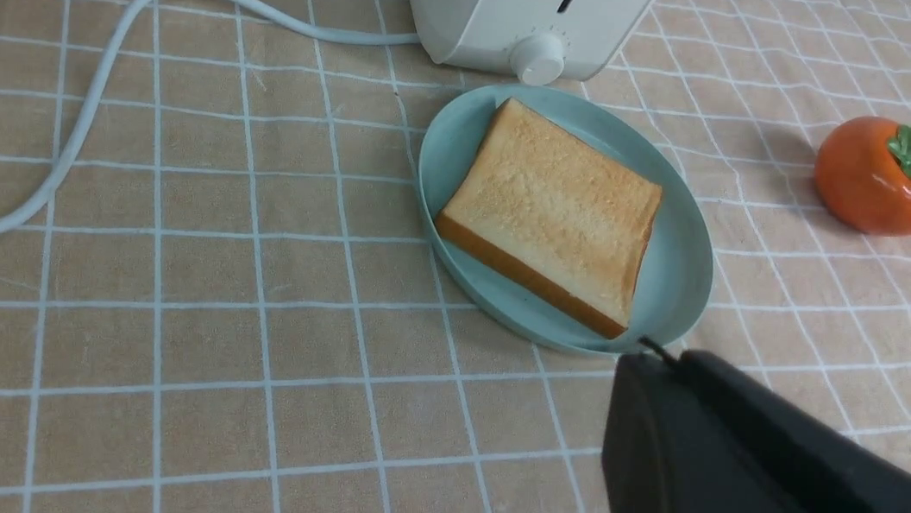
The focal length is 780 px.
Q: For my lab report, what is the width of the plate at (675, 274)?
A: 6.9 inches
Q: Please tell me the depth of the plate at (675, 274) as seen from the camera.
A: 17.3 inches
